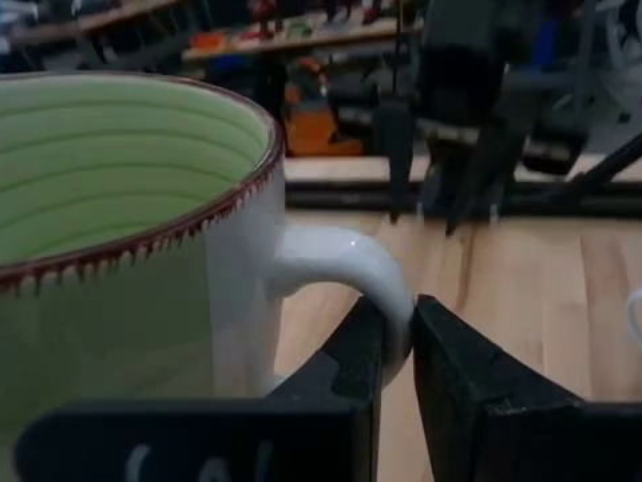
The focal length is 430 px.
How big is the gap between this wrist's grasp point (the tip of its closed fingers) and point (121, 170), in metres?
0.09

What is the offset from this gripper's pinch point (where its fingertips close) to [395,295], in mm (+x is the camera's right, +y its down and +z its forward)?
(-5, -9, -20)

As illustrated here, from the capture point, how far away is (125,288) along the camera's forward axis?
0.202 feet

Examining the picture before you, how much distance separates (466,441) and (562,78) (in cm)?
274.3

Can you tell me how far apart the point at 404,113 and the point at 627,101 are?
9.299 feet

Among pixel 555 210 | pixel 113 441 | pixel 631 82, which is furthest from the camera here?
pixel 631 82

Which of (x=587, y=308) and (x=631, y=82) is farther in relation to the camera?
(x=631, y=82)

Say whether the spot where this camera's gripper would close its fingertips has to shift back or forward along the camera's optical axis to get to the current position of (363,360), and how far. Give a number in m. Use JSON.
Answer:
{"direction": "back", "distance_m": 0.037}

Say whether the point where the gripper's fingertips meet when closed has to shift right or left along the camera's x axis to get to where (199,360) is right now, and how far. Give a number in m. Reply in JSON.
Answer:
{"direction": "left", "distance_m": 0.041}

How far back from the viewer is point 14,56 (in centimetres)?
346.1

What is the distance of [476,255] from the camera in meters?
0.56

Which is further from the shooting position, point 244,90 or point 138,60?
point 138,60

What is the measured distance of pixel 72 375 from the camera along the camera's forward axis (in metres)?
0.06

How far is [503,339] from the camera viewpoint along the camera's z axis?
445 mm

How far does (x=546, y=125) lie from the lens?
275 mm

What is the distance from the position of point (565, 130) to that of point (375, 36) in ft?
8.84

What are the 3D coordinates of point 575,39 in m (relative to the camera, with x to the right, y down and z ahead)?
(1.431, -1.134, 2.300)

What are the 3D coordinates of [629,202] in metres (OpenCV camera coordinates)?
(0.420, -0.052, 0.549)

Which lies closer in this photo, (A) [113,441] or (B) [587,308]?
(A) [113,441]

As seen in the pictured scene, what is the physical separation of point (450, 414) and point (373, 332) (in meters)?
0.02

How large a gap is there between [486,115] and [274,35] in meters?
2.99

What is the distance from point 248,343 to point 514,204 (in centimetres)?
59.8

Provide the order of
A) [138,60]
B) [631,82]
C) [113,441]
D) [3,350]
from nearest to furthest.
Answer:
[113,441] < [3,350] < [631,82] < [138,60]

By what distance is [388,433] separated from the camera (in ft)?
1.29

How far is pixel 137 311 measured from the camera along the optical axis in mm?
64

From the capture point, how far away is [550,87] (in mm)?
2272

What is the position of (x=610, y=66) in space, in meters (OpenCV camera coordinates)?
(1.812, -1.096, 2.539)
